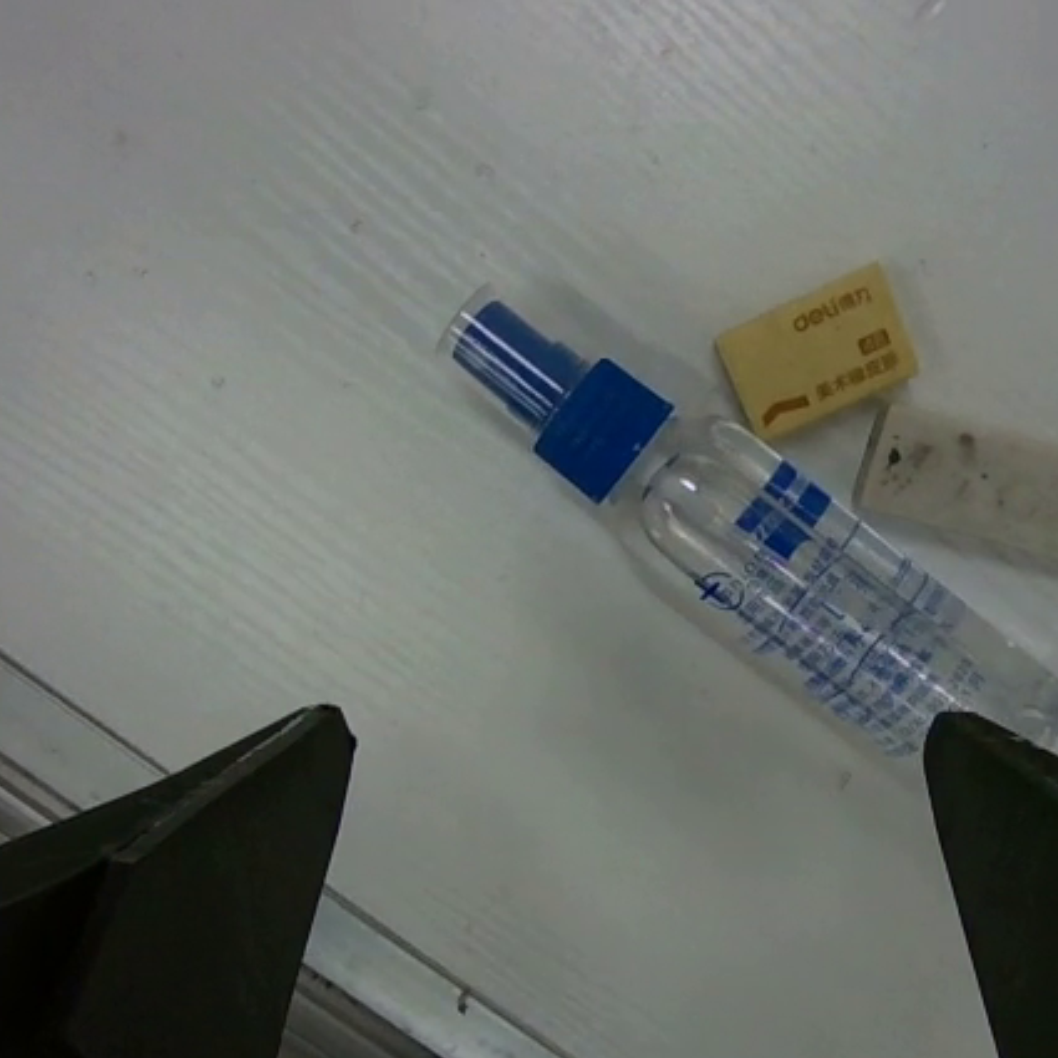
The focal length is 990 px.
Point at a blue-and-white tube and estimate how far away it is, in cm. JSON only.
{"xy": [753, 533], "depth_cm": 17.5}
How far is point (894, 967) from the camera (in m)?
0.214
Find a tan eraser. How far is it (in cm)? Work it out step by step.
Pixel: (820, 349)
Opposite edges: (738, 392), (897, 316)
Apparent size = √((897 - 738)² + (392 - 316)²) = 176 px
Actual size ≈ 3.1 cm
Depth = focal length · actual size / apparent size = 990 · 3.1 / 176 = 17.4 cm
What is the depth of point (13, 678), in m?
0.214
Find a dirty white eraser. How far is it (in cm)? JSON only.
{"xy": [1006, 489], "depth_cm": 18.2}
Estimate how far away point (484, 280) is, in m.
0.189
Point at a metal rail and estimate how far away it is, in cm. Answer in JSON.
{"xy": [419, 999], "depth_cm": 22.6}
